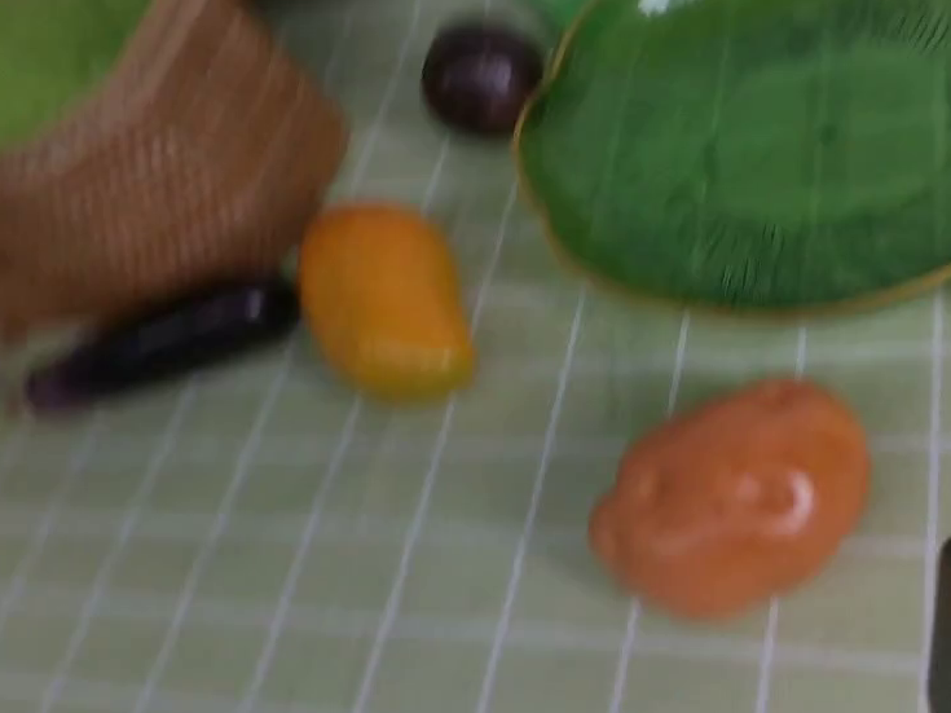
Input: Numbering them 1 and 2 from the right in this photo, which gets number 1, the eggplant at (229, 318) or the lumpy orange-brown potato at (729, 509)?
Output: the lumpy orange-brown potato
Input: With x set to the eggplant's center column, would img[:, x:] contain the lumpy orange-brown potato's center?
Output: yes
Input: Scanning this photo from top to bottom, which of the eggplant or the lumpy orange-brown potato do you reach last?
Output: the lumpy orange-brown potato
Input: If fog creeps into the image from the bottom edge, which of the lumpy orange-brown potato or the eggplant is swallowed first?
Output: the lumpy orange-brown potato
